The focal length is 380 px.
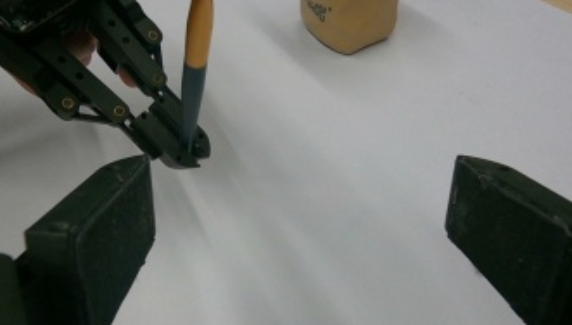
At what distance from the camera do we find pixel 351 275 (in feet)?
0.649

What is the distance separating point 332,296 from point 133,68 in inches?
6.01

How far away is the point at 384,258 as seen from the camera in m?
0.202

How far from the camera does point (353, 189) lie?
0.754ft

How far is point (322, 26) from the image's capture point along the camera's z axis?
0.992ft

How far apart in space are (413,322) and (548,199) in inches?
5.10

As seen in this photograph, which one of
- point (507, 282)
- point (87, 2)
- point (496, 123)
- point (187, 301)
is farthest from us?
point (496, 123)

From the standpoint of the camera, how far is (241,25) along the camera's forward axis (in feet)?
1.141

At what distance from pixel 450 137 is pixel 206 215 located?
0.164 m

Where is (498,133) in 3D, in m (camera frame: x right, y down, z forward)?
(0.137, -0.019, 0.248)

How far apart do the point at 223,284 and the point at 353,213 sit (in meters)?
0.082

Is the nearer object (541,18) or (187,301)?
(187,301)

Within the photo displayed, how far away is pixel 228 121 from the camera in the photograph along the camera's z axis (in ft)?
0.890

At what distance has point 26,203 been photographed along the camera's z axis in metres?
0.239

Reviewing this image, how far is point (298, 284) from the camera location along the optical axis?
196 millimetres

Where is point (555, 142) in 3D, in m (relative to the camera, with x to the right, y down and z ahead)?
(0.168, -0.013, 0.241)

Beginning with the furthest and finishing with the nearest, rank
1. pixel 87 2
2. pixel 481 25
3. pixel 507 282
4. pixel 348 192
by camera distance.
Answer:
pixel 481 25 > pixel 348 192 > pixel 87 2 > pixel 507 282

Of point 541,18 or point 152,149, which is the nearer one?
point 152,149

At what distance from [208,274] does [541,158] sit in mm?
209

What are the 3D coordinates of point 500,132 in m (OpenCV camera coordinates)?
(0.139, -0.020, 0.249)

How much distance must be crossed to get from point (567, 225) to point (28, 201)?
27.8 centimetres

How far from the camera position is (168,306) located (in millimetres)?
193

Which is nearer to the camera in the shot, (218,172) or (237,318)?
(237,318)
